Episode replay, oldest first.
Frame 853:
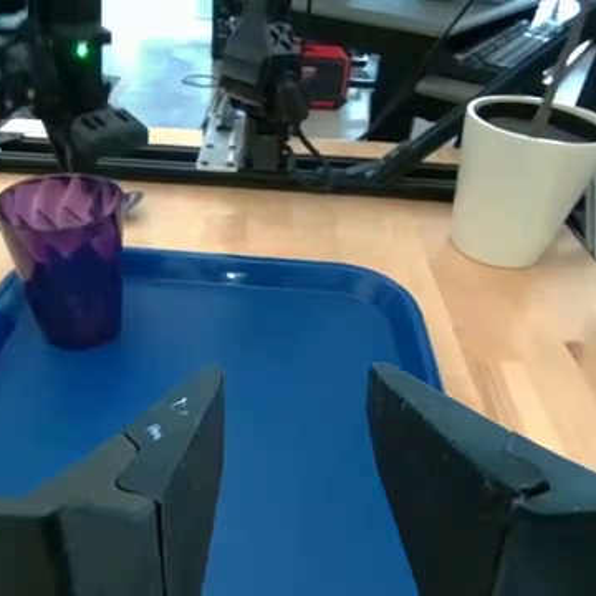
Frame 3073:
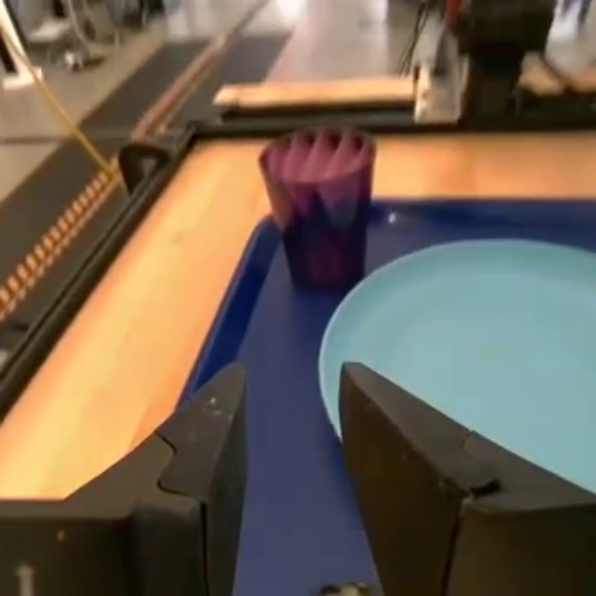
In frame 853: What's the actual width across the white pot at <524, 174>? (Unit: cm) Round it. around 11 cm
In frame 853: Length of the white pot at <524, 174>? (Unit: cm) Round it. around 16 cm
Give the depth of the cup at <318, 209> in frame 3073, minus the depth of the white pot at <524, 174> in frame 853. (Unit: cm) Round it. -7 cm
